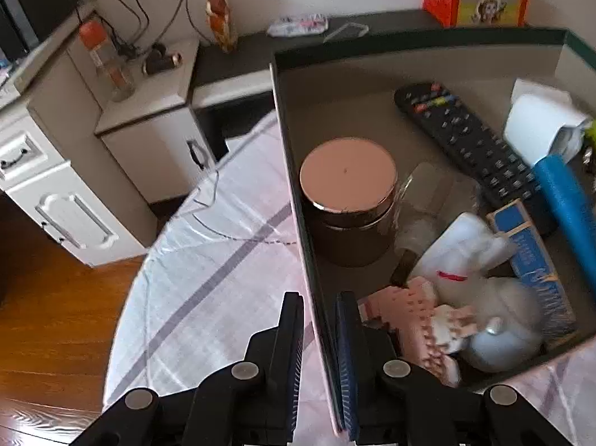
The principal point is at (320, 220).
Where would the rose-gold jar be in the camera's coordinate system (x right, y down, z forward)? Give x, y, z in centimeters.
[1.6, -1.6, 15.4]
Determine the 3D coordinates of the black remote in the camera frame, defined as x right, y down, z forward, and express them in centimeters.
[9.8, -4.9, 20.8]
